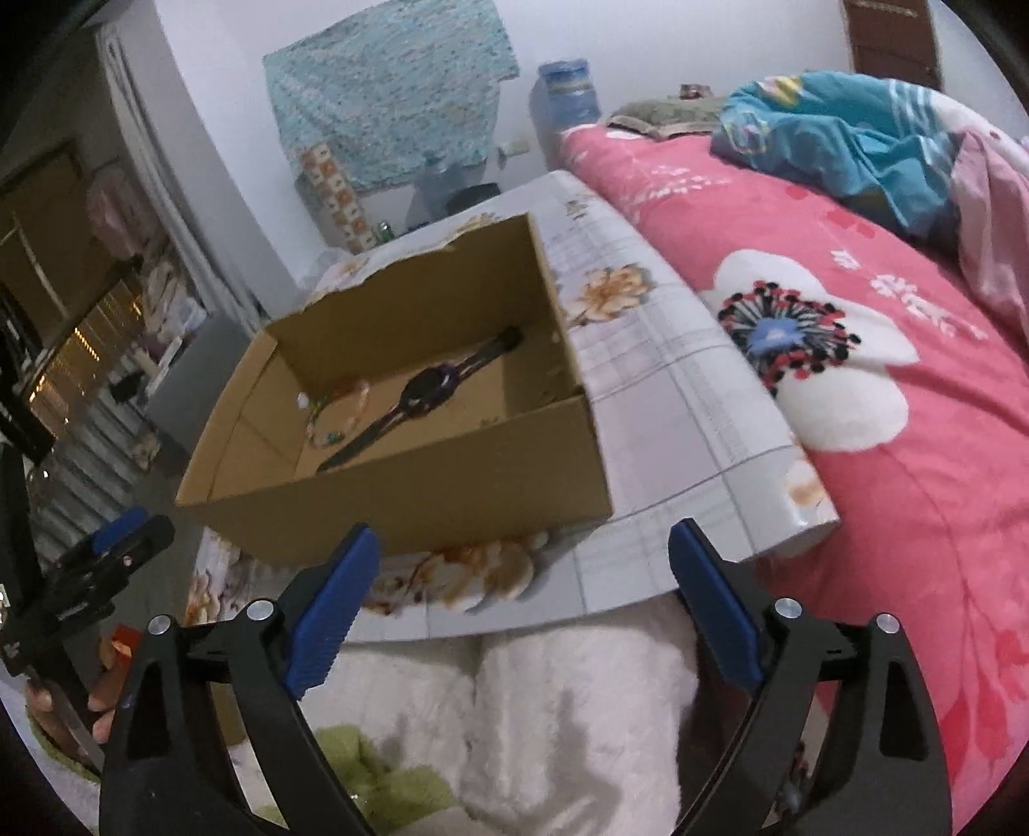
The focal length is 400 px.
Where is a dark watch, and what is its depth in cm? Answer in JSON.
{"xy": [434, 384], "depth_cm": 33.8}
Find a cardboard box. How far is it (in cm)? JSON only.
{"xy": [505, 460], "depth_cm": 17.6}
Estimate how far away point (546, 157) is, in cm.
182.7
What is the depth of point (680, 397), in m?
0.26
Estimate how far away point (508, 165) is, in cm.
184.5
